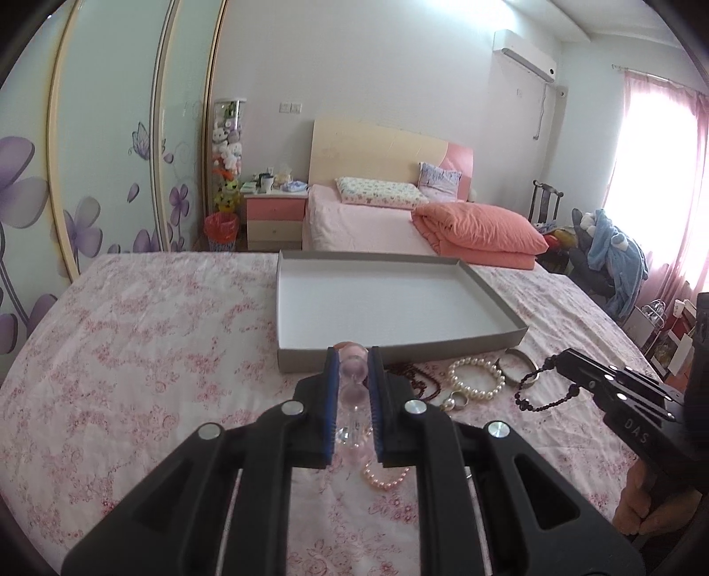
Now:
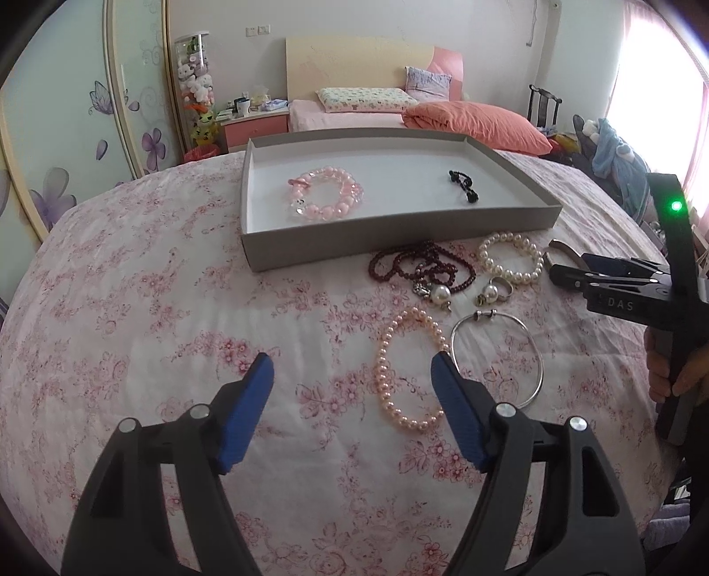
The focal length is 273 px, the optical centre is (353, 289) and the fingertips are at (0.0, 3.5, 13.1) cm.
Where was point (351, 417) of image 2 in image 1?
[340, 476]
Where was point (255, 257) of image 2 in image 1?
[284, 364]
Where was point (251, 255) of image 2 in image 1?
[282, 362]
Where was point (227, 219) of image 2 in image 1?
[260, 322]
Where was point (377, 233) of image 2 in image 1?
[372, 357]
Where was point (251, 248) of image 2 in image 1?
[283, 358]
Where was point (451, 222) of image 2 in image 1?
[427, 351]
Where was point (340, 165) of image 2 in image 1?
[351, 286]
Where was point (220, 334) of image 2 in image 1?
[254, 412]
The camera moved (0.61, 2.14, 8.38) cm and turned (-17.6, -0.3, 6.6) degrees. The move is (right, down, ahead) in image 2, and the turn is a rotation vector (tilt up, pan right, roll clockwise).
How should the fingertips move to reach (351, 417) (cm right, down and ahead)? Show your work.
In image 1: (340, 476)
Lens distortion: too large to triangulate
Estimated depth ≈ 12.7 cm
Right of the camera ≈ -0.1 cm
Down from the camera ≈ 6.5 cm
Offset = (right, down, depth) - fingertips = (-0.1, 6.5, 12.7) - (0.0, 3.5, 13.1) = (-0.1, 3.0, -0.4) cm
Is that point where the fingertips would close? no
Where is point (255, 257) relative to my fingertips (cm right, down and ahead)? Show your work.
In image 1: (284, 364)
Lens distortion: small
Corrected for the turn = (284, 364) rotated by (17.6, 0.3, -6.6) degrees = (292, 285)
Disparity in x = 292 - 255 = 37 px
Pixels from centre = 292 - 353 = -61 px
Depth = (focal length * move right - pixels from centre * move ahead) / disparity = (273 * 0.61 - (-61) * 8.38) / 37 = (166.53 - (-511.18)) / 37 = 677.71 / 37 = 18.3 cm
Right of the camera ≈ -6.9 cm
Down from the camera ≈ -2.2 cm
Offset = (right, down, depth) - fingertips = (-6.9, -2.2, 18.3) - (0.0, 3.5, 13.1) = (-6.9, -5.7, 5.2) cm
Is that point where the fingertips would close? no
